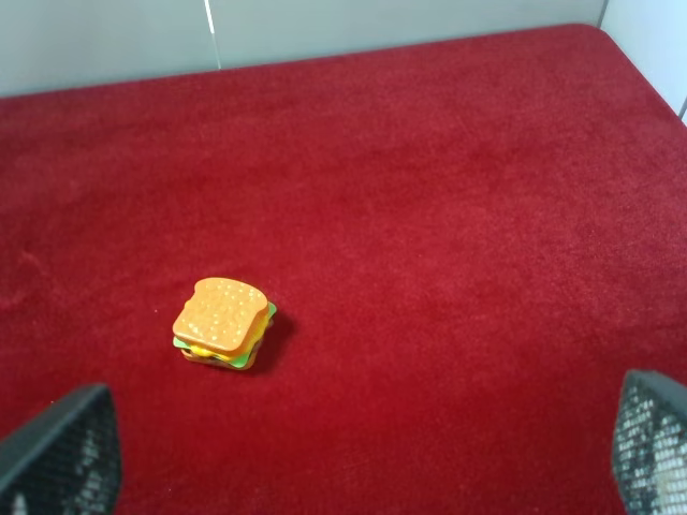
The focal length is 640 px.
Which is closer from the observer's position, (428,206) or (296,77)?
(428,206)

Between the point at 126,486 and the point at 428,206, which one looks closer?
the point at 126,486

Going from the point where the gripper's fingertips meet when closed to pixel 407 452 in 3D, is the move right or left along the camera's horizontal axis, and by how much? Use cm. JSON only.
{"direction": "right", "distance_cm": 3.4}

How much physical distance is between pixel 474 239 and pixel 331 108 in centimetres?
20.4

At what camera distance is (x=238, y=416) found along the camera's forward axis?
1.312 feet

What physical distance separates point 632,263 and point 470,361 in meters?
0.149

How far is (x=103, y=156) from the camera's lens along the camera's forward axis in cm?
57.1

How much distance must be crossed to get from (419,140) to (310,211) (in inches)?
4.99

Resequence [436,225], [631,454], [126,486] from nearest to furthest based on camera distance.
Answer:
[631,454] → [126,486] → [436,225]

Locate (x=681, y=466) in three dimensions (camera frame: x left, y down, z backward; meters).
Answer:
(-0.051, 0.031, -0.097)

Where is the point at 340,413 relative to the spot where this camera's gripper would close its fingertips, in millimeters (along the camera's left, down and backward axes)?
(5, 63, -279)

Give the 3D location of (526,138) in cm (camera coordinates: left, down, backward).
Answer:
(-16.1, -10.7, -56.6)

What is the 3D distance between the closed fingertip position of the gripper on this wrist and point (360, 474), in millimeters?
270

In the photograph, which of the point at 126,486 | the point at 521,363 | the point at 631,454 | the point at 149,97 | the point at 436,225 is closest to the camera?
the point at 631,454

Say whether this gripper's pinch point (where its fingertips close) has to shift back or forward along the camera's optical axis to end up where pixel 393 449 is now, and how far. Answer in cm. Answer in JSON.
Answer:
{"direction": "forward", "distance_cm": 26.3}

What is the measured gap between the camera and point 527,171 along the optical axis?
539 mm

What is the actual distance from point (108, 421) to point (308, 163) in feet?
1.507

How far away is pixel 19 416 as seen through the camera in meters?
0.406

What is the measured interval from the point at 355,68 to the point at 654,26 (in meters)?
0.281

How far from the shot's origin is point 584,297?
45.0cm

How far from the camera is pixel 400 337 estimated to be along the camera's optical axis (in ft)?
1.423

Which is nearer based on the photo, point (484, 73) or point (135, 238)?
point (135, 238)

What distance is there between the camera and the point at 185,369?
1.388 feet

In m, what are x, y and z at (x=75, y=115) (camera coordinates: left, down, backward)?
(0.249, -0.137, -0.612)

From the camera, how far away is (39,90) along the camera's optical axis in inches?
25.18

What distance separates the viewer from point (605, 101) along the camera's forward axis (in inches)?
23.50

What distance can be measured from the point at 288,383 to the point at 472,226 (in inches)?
7.52
